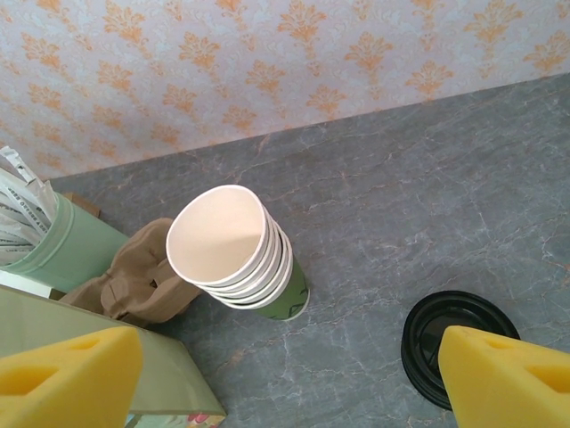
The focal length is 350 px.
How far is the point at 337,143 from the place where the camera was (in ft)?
1.687

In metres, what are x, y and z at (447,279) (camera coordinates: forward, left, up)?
(0.369, -0.169, -0.073)

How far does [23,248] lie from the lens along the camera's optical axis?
41.4 cm

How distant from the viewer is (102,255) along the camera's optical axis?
448 millimetres

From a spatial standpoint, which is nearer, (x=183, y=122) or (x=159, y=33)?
(x=159, y=33)

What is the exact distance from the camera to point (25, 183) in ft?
1.368

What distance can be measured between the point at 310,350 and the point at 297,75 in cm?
35.6

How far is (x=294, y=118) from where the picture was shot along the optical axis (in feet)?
1.802

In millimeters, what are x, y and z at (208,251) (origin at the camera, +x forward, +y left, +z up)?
(319, 73, -37)

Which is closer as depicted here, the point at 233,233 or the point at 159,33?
the point at 233,233

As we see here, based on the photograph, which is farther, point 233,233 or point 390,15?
point 390,15

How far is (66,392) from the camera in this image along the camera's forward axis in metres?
0.064

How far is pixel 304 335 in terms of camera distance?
1.279 feet

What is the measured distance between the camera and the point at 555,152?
15.69 inches

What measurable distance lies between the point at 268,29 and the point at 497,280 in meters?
0.386

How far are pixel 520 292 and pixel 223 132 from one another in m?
0.472

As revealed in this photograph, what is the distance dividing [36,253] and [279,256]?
282mm
